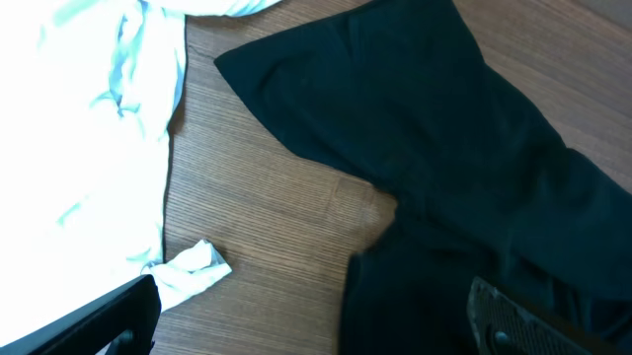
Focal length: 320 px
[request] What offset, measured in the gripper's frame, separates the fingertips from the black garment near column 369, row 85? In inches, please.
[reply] right by 2.0in, up by 0.6in and forward by 9.8in
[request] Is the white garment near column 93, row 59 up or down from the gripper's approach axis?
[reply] up
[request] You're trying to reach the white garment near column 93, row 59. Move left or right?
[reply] left
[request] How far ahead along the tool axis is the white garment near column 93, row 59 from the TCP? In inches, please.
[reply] 7.6in
